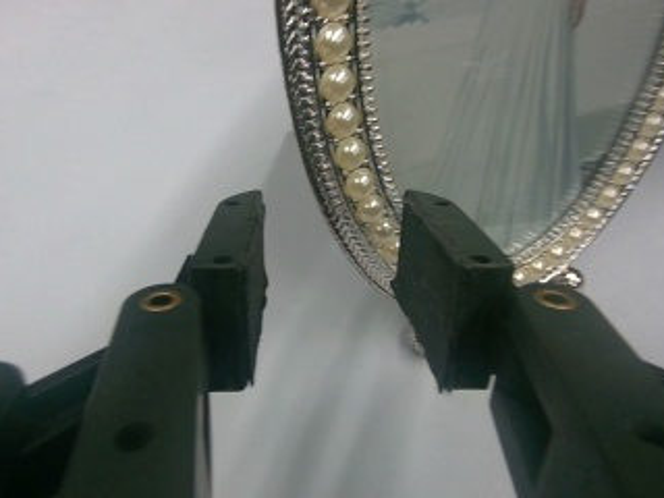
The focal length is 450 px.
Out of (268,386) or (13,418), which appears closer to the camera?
(13,418)

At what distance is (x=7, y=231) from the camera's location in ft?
0.55

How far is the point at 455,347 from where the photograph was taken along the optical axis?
7.9 centimetres

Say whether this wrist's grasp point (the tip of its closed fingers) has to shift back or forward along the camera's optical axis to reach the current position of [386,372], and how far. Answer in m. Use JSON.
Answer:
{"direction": "forward", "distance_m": 0.039}

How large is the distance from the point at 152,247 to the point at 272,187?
56 millimetres

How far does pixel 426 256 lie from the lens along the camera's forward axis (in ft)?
0.29

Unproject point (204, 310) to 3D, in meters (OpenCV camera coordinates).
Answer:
(-0.023, 0.011, 0.080)

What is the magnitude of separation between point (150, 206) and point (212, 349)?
117mm

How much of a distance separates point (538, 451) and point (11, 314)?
160 millimetres

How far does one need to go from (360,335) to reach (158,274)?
0.07 metres

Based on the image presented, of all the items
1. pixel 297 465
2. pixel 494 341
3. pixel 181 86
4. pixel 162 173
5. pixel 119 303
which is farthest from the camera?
pixel 181 86

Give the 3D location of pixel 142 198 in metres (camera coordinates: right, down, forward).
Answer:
(-0.079, -0.021, 0.183)

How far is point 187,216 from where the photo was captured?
0.587ft

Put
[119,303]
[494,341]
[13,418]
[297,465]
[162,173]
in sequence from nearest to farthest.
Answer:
[13,418], [494,341], [297,465], [119,303], [162,173]

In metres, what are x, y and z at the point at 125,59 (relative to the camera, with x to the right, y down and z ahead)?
(-0.116, -0.107, 0.246)

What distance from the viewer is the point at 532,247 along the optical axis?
150 millimetres

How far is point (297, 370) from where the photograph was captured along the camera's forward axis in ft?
0.47

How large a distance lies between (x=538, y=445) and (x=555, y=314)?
0.77 inches

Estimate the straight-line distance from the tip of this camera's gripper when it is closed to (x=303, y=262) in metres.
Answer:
0.07

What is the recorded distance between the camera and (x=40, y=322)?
14.5cm

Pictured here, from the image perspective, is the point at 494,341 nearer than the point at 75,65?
Yes

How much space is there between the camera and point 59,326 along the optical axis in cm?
14.5

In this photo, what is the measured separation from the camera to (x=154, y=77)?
23.6 cm

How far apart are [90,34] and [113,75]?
0.05 metres

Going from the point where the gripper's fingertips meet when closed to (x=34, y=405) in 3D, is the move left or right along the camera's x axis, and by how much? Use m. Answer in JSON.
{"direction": "left", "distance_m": 0.040}

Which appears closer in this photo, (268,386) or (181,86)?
(268,386)

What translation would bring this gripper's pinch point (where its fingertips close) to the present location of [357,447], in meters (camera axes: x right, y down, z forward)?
(0.009, 0.062, 0.024)
